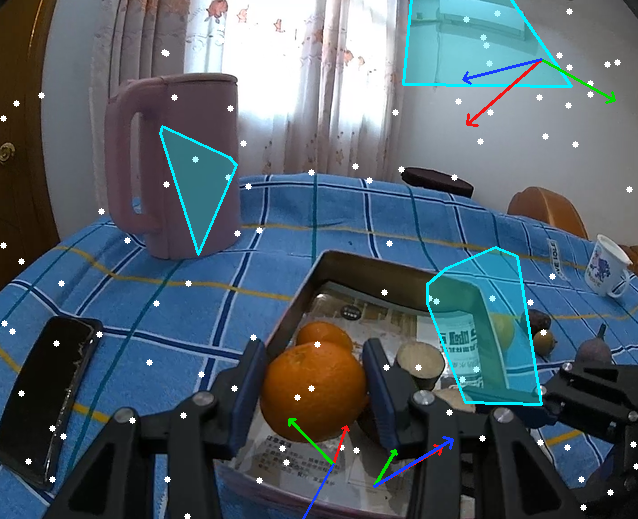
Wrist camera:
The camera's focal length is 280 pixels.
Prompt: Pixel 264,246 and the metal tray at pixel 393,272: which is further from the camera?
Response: Pixel 264,246.

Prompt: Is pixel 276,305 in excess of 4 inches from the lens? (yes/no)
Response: Yes.

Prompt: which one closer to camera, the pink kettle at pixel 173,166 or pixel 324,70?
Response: The pink kettle at pixel 173,166.

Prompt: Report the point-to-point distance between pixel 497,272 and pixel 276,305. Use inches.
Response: 12.4 inches.

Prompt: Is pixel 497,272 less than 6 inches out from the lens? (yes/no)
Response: No.

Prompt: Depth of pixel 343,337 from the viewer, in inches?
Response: 7.1 inches.

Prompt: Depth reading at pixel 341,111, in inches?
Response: 61.0 inches.

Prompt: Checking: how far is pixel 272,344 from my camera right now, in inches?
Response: 5.9 inches.

